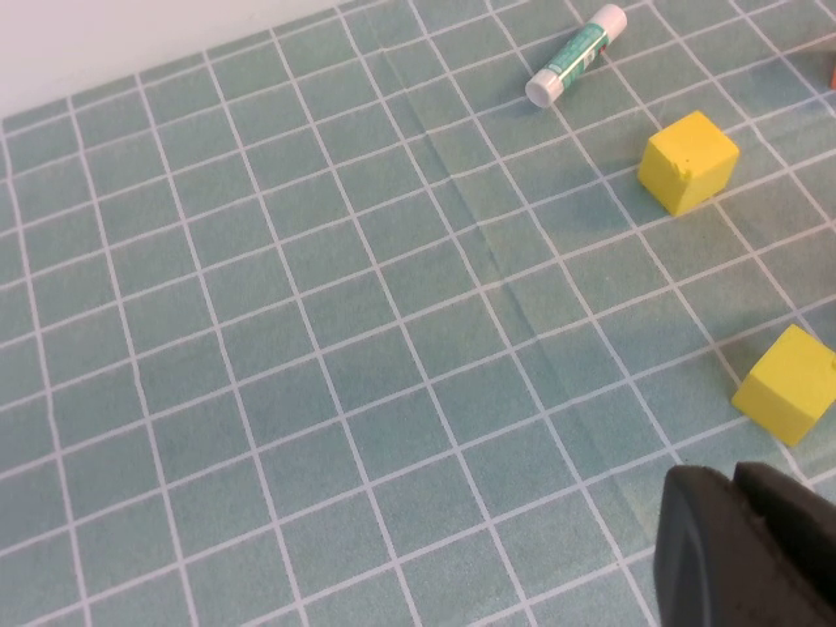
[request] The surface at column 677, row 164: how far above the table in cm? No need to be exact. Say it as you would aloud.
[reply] Four centimetres.
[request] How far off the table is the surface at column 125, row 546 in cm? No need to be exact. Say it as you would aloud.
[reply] Zero centimetres.
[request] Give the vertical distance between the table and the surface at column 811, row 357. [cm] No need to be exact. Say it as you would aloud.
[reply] Four centimetres.
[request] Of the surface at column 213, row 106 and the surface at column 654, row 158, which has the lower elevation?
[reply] The surface at column 213, row 106.
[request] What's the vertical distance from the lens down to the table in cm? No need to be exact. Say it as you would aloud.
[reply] Thirty-eight centimetres.
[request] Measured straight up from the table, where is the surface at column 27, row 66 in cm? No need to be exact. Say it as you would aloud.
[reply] Three centimetres.
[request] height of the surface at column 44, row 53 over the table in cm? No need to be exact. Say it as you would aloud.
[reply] Four centimetres.
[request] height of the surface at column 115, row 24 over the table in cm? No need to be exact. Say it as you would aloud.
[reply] Four centimetres.
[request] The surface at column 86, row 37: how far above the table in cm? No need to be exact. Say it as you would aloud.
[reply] Four centimetres.
